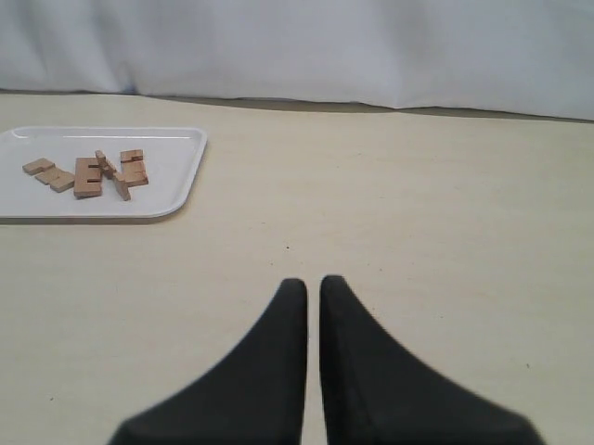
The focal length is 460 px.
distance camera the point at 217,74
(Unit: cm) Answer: About 67.5 cm.
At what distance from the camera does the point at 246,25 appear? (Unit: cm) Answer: Roughly 62.6 cm from the viewpoint.
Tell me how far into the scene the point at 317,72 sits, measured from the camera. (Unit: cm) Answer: I'd say 64.7 cm.
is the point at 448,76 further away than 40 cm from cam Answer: yes
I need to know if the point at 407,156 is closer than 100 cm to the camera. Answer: yes
